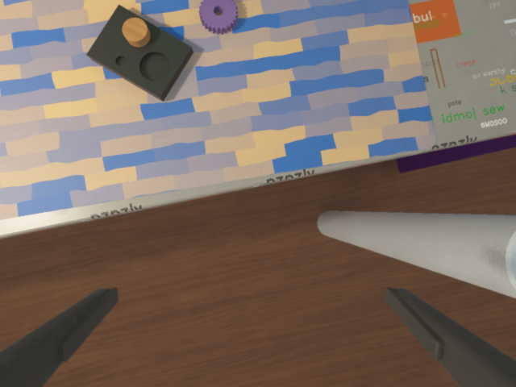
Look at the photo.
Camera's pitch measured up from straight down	4°
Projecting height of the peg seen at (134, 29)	1.0 centimeters
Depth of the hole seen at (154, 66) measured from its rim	0.5 centimeters
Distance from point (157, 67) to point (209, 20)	7.0 centimeters
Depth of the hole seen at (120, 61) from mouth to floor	0.3 centimeters
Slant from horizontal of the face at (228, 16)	0°
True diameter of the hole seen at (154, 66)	3.0 centimeters
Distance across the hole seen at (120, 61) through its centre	1.0 centimeters
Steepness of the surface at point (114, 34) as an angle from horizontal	0°
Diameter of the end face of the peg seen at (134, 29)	2.3 centimeters
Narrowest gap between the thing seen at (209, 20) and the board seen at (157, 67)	2.8 centimeters
